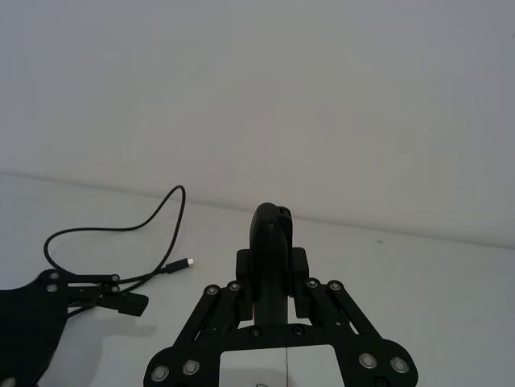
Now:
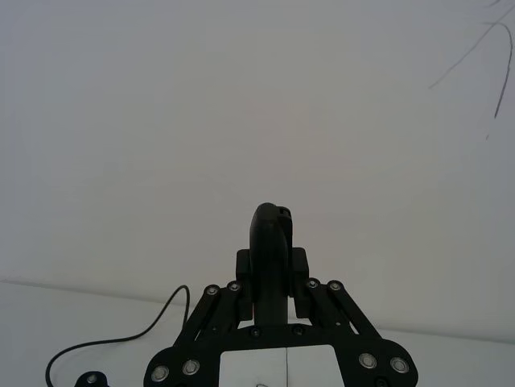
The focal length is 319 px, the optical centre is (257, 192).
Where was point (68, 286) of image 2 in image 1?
[63, 182]
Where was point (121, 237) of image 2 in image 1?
[117, 131]
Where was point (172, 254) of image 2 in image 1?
[170, 152]
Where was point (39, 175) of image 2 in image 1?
[27, 56]
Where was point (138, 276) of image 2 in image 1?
[134, 174]
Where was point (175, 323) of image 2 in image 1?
[170, 219]
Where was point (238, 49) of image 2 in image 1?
out of view
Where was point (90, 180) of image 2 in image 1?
[84, 65]
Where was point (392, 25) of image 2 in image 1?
out of view
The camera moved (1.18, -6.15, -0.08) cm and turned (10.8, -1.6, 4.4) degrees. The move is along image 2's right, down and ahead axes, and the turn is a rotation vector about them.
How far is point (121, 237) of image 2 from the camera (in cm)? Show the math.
In image 1: (117, 131)
Lens distortion: small
Without the rotation = (117, 131) rotated by (-10.8, 1.6, -4.4) degrees = (128, 202)
Shift in y = 202 - 237 = -35 px
Pixels from centre = 202 - 192 = 10 px
Depth = (focal length × move down - pixels from centre × move ahead) / shift = (319 × (-6.15) - 10 × (-0.08)) / (-35) = (-1961.85 - (-0.8)) / (-35) = -1961.05 / (-35) = 56.0 cm
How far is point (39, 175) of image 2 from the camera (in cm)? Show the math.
In image 1: (27, 56)
Lens distortion: small
Without the rotation = (27, 56) rotated by (-10.8, 1.6, -4.4) degrees = (45, 140)
Shift in y = 140 - 175 = -35 px
Pixels from centre = 140 - 192 = -52 px
Depth = (focal length × move down - pixels from centre × move ahead) / shift = (319 × (-6.15) - (-52) × (-0.08)) / (-35) = (-1961.85 - 4.16) / (-35) = -1966.01 / (-35) = 56.2 cm
